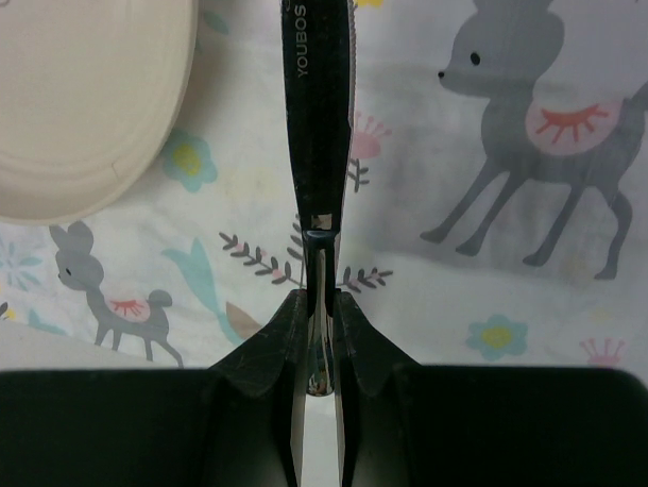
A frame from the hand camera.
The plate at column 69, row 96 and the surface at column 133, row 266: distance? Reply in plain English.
Just about 8.3 cm.
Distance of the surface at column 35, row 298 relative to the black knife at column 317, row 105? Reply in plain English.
23.0 cm or so.
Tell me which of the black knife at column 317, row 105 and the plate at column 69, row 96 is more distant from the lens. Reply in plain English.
That would be the plate.
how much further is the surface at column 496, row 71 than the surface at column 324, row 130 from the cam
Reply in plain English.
Estimated 3.3 cm.
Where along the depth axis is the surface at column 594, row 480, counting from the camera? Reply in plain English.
It's roughly 2.8 cm from the lens.
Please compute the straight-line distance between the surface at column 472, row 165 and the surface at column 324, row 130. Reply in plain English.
Looks like 7.1 cm.
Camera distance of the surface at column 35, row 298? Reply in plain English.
Roughly 24.1 cm.
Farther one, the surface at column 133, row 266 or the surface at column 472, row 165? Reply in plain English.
The surface at column 133, row 266 is deeper.
